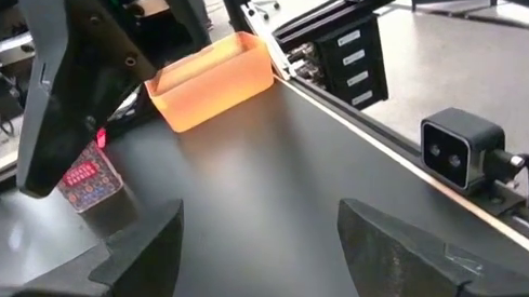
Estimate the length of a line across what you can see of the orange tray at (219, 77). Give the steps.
Physical size ≈ 17.7 cm
Edge pixels: (158, 108), (268, 51)
Apparent size = √((268 - 158)² + (108 - 51)²) = 124 px
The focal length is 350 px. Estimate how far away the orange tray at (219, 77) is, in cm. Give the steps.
Depth = focal length × physical size / apparent size = 350 × 17.7 / 124 = 50.0 cm
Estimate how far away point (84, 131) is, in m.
0.145
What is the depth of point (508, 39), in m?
1.953
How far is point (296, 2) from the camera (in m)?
3.735
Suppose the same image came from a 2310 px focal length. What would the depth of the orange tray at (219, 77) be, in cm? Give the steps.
Depth = focal length × physical size / apparent size = 2310 × 17.7 / 124 = 329.7 cm
